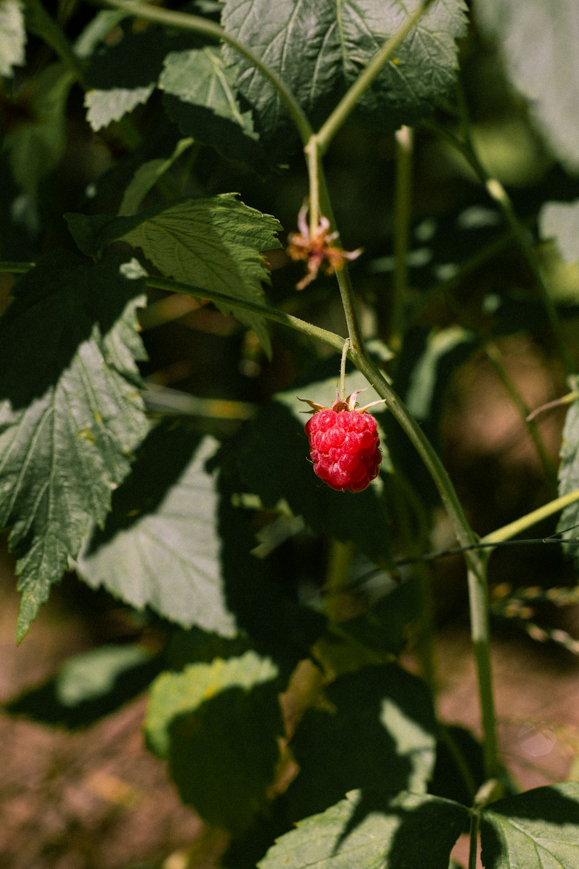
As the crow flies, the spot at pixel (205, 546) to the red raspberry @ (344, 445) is ten centimetres.
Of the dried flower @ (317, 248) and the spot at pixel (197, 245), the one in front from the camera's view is the dried flower @ (317, 248).
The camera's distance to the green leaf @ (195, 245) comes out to twenty-seven centimetres.
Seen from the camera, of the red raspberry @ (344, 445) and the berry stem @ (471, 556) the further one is the berry stem.
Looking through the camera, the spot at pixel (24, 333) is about twenty-six centimetres away.
